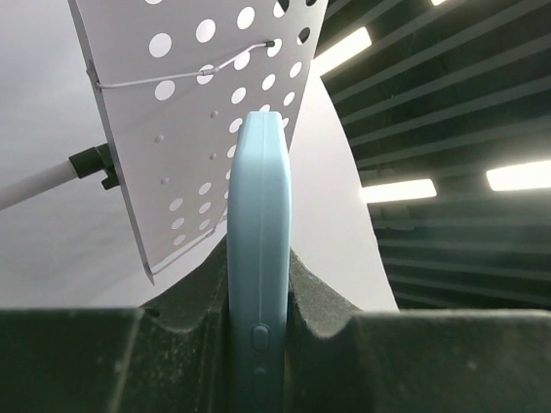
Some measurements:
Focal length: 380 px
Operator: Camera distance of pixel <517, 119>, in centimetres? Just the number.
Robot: 221.7
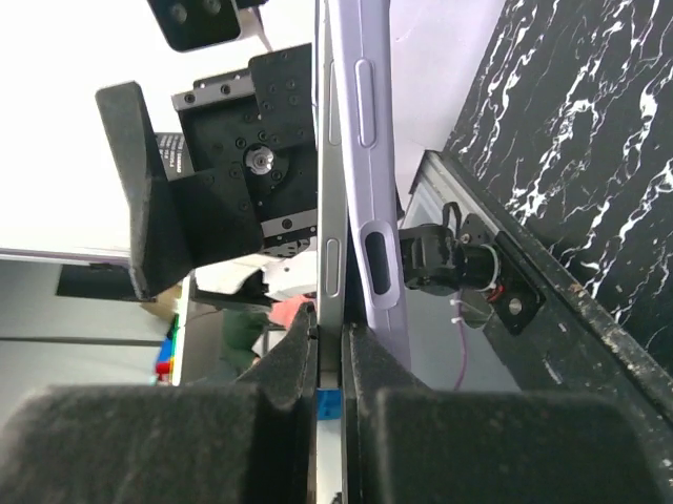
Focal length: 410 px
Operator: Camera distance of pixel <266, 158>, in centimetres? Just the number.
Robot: 23.4
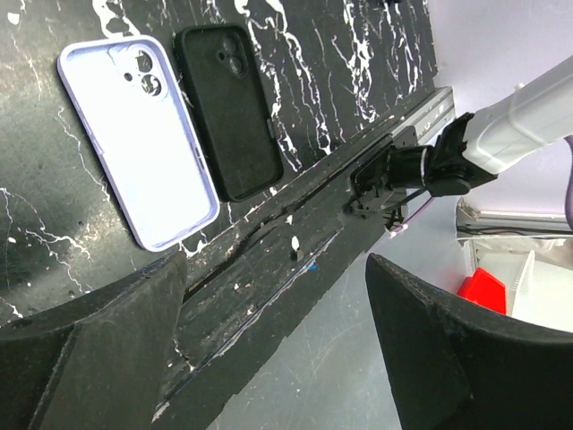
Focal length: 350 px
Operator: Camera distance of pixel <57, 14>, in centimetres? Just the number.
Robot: 22.2
